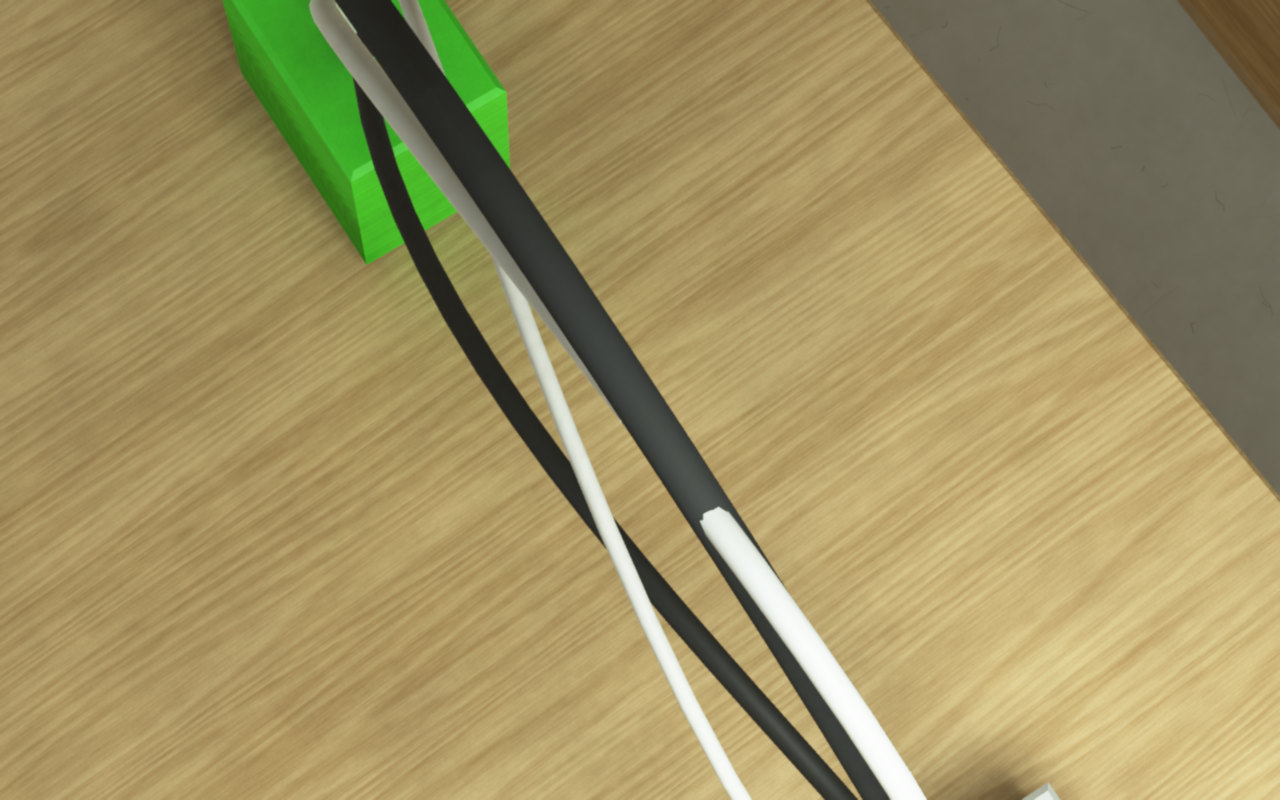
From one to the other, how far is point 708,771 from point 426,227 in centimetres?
18.6

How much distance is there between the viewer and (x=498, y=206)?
2.037 feet

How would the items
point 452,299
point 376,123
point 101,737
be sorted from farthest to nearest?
point 101,737 → point 376,123 → point 452,299

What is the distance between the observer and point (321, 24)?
753 mm

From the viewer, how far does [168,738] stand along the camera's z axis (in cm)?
88.8

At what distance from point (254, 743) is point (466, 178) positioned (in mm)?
312

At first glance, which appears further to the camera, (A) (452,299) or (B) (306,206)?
(B) (306,206)

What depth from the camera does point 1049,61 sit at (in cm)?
160.8

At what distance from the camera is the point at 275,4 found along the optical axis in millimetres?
873

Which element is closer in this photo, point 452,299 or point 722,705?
point 452,299

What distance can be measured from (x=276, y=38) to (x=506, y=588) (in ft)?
0.571

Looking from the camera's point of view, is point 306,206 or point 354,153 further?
point 306,206

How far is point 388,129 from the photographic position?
0.863 metres

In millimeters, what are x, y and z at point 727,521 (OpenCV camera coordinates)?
(18, 25, 630)

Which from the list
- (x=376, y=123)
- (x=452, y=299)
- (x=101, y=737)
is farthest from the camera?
(x=101, y=737)

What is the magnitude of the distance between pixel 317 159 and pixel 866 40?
7.10 inches

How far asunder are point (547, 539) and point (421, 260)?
0.143m

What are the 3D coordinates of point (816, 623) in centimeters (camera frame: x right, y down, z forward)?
(5.2, 6.6, 90.2)

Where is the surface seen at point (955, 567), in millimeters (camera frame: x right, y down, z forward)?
(94, 50, 908)

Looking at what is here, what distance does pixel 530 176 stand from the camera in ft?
3.084

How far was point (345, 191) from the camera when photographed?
0.881 metres

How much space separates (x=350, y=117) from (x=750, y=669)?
19.9 cm

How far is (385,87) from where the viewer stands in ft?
2.302
